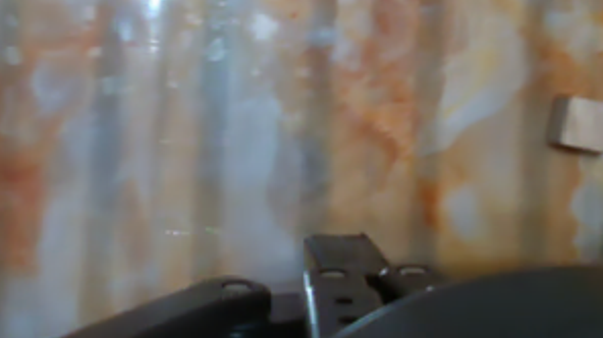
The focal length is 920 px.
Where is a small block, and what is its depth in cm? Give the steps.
Location: (583, 123)
Endpoints: (580, 149), (588, 98)
Size in pixels = √((588 − 580)² + (149 − 98)²) = 52 px
Real size ≈ 2.0 cm
Distance from the camera = focal length × real size ÷ size in pixels = 920 × 2.0 ÷ 52 = 35.4 cm
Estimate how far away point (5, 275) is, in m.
0.394
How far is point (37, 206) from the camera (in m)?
0.395
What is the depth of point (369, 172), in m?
0.389
